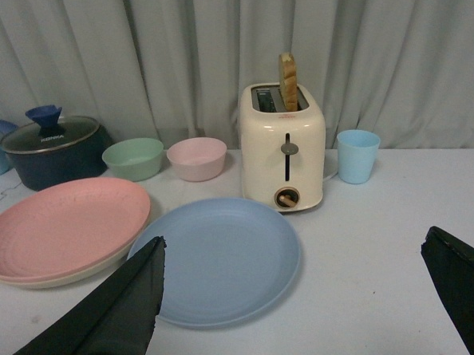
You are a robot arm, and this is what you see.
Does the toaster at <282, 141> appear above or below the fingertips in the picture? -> Above
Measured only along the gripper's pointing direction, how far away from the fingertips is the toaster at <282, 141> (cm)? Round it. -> About 33 centimetres
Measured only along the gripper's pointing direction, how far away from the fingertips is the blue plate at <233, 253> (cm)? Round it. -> About 25 centimetres
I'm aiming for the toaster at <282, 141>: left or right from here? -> Right
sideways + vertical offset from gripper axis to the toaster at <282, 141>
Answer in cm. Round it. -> Right by 3 centimetres; down by 12 centimetres
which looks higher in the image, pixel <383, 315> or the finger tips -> The finger tips
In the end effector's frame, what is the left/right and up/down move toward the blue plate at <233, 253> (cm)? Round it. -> Left by 4 centimetres; down by 25 centimetres
